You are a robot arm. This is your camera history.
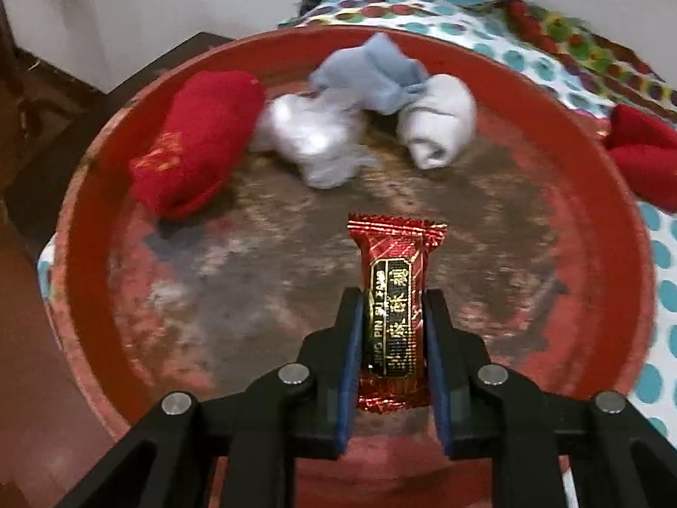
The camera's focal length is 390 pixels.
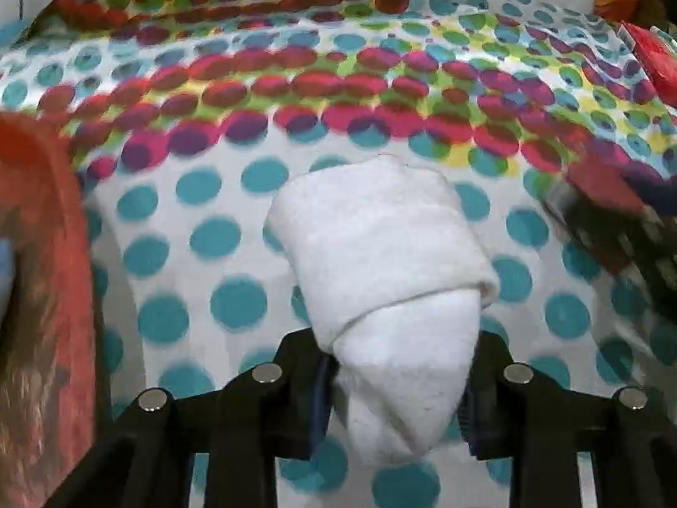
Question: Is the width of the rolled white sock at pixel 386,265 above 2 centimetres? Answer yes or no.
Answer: yes

